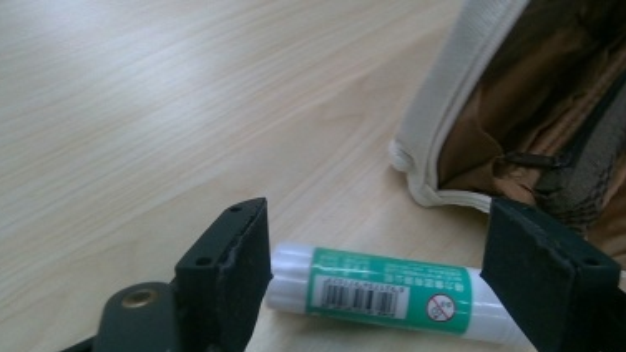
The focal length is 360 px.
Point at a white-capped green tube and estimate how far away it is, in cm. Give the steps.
Pixel: (357, 286)
Endpoints: (395, 326), (405, 262)
Apparent size = sqrt((405 - 395)^2 + (326 - 262)^2) = 65 px
Physical size: about 2.4 cm
Distance from the camera = focal length * physical size / apparent size = 360 * 2.4 / 65 = 13.3 cm
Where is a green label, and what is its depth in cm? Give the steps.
Pixel: (407, 294)
Endpoints: (309, 280), (470, 302)
Apparent size = sqrt((470 - 309)^2 + (302 - 280)^2) = 162 px
Physical size: about 5.9 cm
Distance from the camera = focal length * physical size / apparent size = 360 * 5.9 / 162 = 13.1 cm
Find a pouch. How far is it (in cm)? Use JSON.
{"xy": [548, 122], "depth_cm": 16.4}
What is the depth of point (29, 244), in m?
0.15
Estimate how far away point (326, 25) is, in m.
0.27
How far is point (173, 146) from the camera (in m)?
0.19
